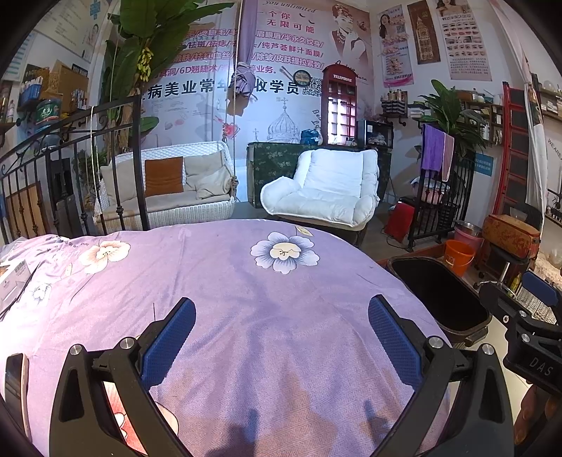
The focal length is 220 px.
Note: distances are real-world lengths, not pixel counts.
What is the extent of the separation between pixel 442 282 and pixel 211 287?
1.885 ft

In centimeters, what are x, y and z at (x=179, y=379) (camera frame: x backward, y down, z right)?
(-17.9, 15.5, -11.2)

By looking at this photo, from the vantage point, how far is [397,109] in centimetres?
217.8

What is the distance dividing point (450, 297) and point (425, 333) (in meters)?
0.323

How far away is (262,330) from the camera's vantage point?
26.2 centimetres

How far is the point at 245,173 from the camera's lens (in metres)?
2.579

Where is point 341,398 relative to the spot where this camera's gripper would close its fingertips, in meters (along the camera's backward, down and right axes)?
(-0.033, 0.124, 0.059)

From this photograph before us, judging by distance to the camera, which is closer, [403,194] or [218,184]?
[218,184]

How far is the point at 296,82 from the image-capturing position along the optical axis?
2286mm

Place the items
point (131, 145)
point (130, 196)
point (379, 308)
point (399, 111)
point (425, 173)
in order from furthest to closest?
point (399, 111), point (131, 145), point (130, 196), point (425, 173), point (379, 308)

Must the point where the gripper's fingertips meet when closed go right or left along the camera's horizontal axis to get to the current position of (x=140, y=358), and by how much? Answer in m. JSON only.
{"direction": "left", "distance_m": 0.051}

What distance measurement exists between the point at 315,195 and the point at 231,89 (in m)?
1.597

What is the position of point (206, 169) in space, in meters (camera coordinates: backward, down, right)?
(-1.681, -0.567, -0.639)

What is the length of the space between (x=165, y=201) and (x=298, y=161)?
4.310ft

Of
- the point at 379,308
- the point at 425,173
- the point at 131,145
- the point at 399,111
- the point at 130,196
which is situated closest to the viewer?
the point at 379,308

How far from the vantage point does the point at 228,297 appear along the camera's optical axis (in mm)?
326

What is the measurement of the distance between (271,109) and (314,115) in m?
0.597

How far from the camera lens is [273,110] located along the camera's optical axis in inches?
93.56

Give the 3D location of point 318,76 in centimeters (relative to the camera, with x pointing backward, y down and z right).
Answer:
(-232.3, -217.3, 49.1)

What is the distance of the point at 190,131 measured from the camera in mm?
2179

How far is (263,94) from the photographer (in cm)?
225.1

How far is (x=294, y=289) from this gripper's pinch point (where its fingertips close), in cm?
22.9

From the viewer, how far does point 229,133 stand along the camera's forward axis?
2341 millimetres

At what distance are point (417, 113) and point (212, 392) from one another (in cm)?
288.0

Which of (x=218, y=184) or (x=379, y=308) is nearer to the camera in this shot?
(x=379, y=308)

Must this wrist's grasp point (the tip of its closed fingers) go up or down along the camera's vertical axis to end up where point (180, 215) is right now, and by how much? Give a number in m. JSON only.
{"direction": "up", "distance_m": 0.174}
